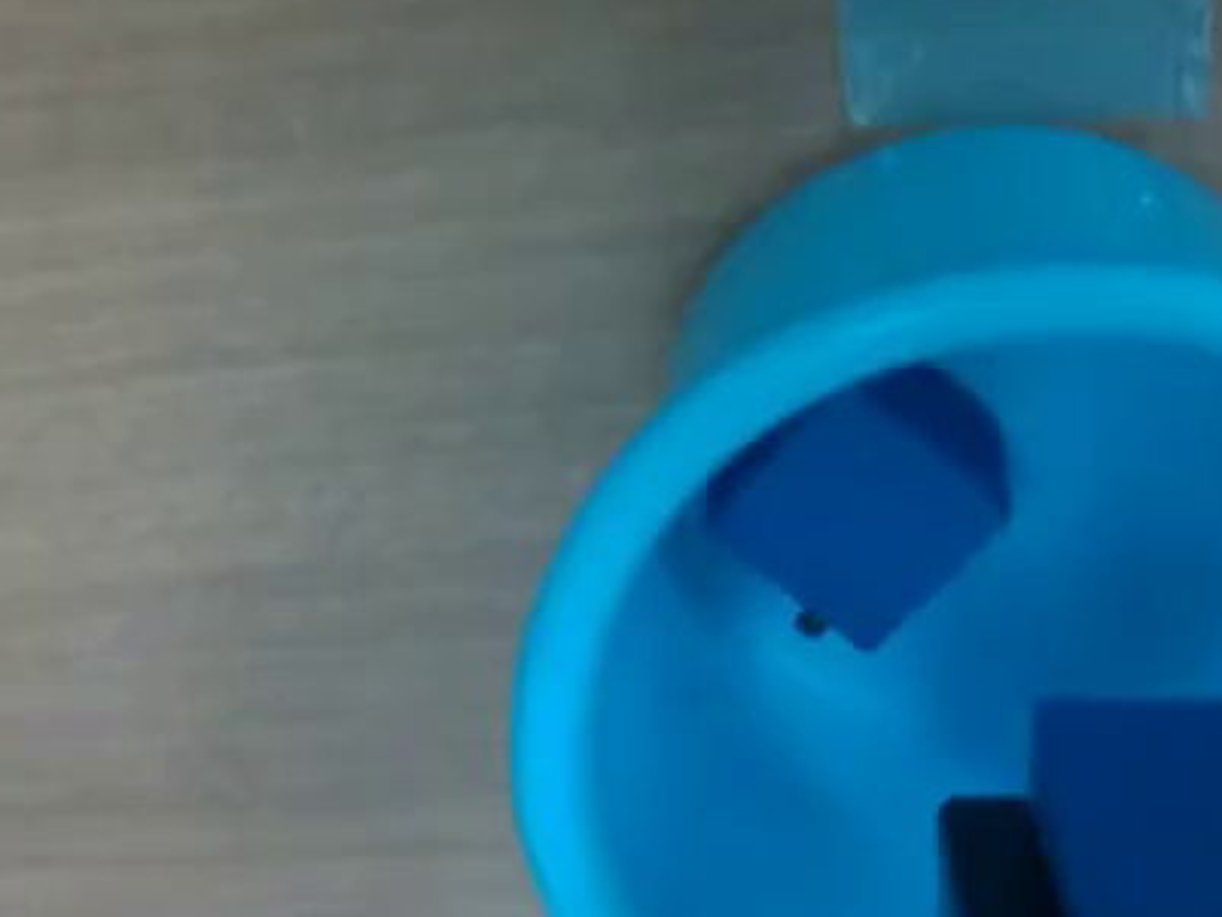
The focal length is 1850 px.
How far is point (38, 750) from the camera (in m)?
0.26
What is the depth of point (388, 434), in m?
0.24
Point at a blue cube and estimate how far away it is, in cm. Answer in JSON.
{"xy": [860, 507], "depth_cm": 20.6}
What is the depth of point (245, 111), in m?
0.23
